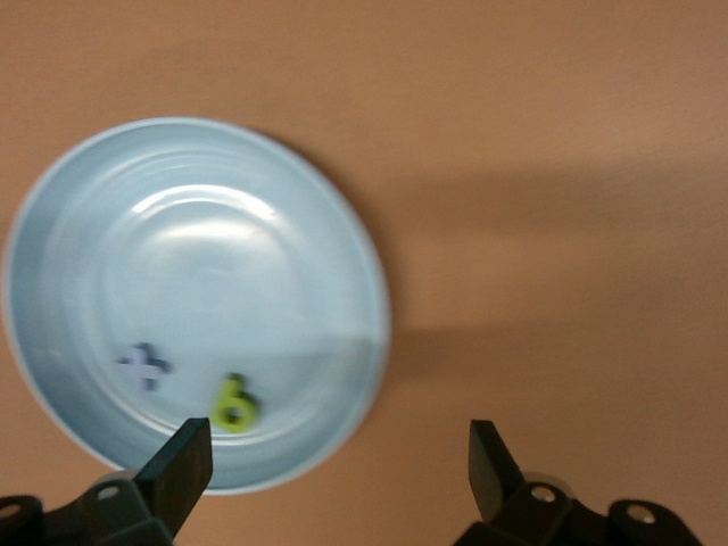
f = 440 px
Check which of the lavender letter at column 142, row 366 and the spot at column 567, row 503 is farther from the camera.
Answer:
The lavender letter at column 142, row 366
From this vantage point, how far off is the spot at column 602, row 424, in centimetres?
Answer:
24.8 cm
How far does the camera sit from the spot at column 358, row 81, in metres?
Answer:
0.220 m
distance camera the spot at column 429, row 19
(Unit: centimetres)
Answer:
21.2 cm
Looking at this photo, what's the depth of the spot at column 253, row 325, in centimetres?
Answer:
24.4 cm
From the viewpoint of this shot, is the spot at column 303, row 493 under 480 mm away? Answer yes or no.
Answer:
Yes
